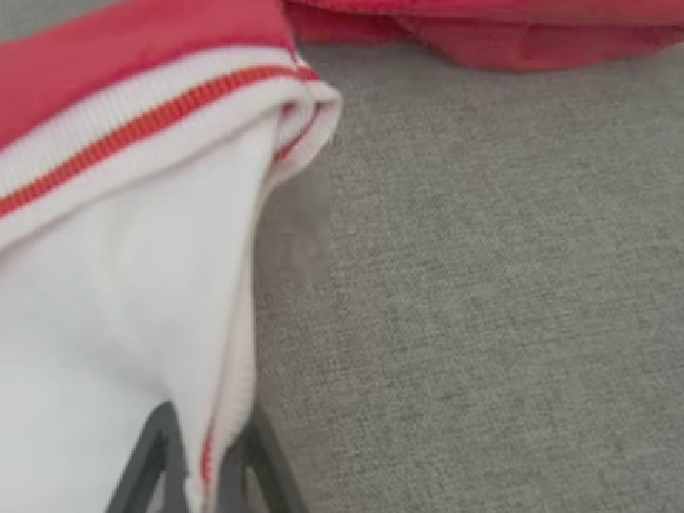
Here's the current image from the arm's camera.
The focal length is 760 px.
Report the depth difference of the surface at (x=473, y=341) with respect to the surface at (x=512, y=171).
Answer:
-1.4 inches
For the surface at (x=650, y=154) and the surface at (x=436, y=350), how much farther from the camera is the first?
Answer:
1.9 inches
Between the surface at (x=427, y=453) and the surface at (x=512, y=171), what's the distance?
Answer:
3.4 inches
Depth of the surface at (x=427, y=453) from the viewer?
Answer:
6.2 inches
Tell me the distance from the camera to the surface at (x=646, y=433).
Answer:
6.6 inches
